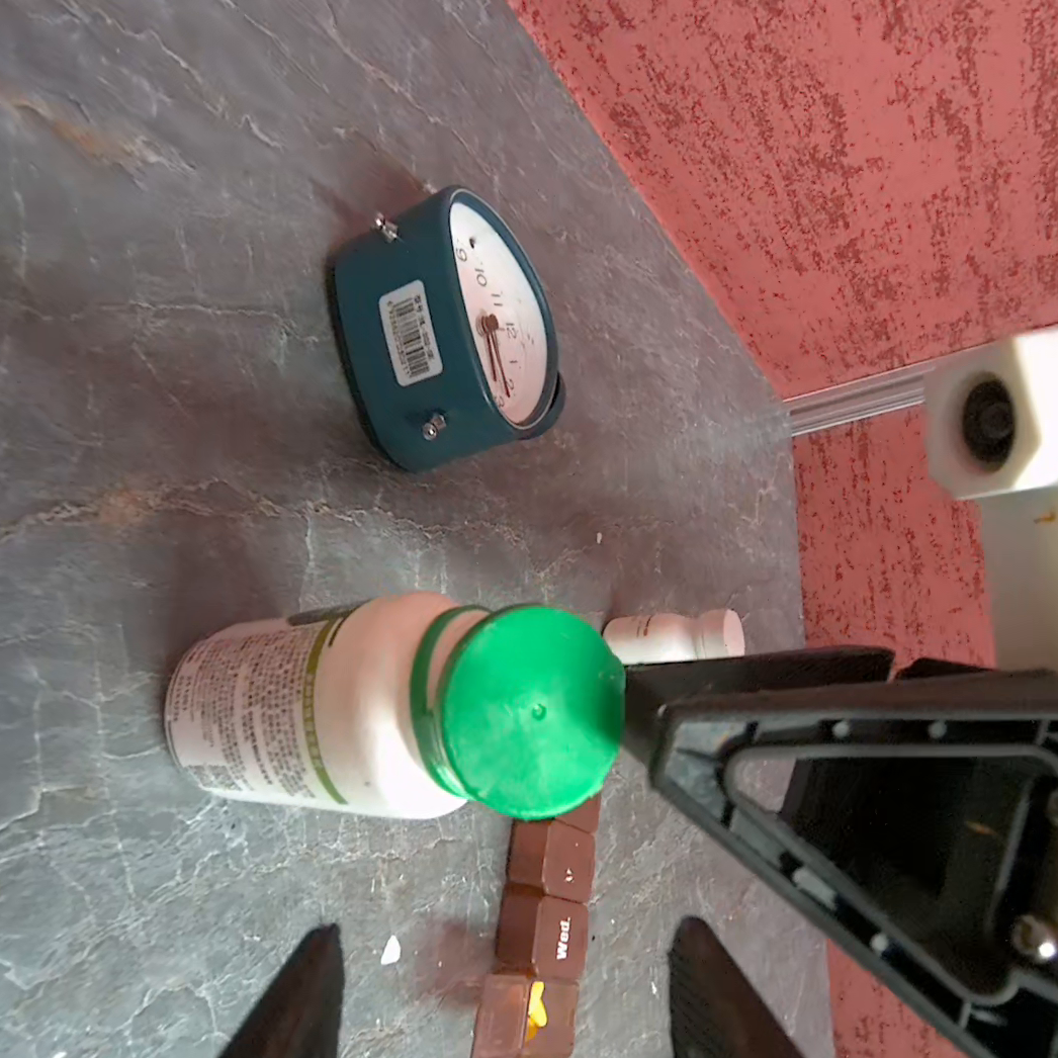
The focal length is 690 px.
Does the green lid exceed the width that fits between gripper fingers opened to 0.68 inches? Answer yes or no.

Yes

In camera terms, the target is the green lid near [531, 682]: what left/right, up/down and forward/back move should the white bottle near [397, 707] make to get there?

Right 1.1 inches, up 0.2 inches, back 0.3 inches

